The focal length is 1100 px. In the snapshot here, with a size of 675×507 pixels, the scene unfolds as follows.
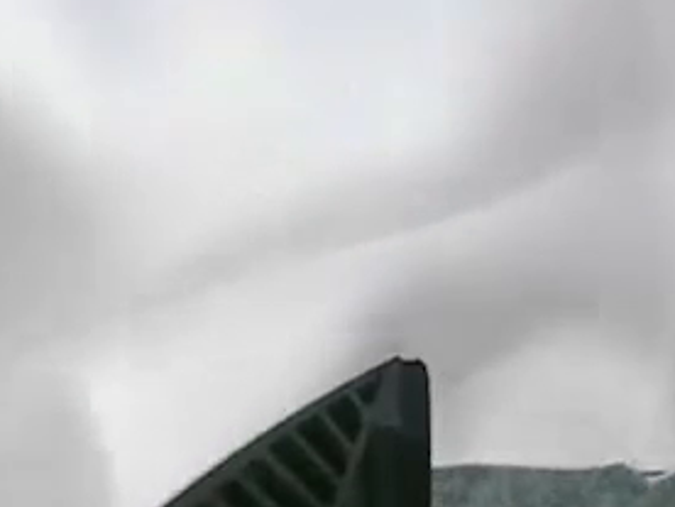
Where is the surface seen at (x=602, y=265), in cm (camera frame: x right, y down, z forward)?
(3.4, 0.2, 14.0)

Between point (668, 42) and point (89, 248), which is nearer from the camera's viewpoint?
point (668, 42)

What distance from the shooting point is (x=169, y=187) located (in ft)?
0.48

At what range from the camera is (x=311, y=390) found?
156 millimetres

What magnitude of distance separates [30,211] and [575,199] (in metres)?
0.07

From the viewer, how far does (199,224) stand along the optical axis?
0.488 ft

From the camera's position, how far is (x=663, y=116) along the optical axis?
13.2cm

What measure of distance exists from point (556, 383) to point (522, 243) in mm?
22

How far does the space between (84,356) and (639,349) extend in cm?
7.6

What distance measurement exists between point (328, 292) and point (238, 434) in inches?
1.07

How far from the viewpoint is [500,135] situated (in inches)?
5.31

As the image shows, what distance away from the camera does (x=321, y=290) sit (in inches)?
5.89

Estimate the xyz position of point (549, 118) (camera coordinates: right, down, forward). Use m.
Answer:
(0.026, -0.017, 0.133)

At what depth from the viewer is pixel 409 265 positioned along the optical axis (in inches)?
5.71

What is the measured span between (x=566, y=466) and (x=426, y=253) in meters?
0.04

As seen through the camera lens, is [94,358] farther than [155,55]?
Yes

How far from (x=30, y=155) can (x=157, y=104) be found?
0.02m

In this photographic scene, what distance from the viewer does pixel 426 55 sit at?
0.436ft

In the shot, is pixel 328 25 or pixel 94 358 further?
pixel 94 358

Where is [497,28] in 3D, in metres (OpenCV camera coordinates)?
(0.019, -0.027, 0.130)

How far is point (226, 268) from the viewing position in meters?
0.15
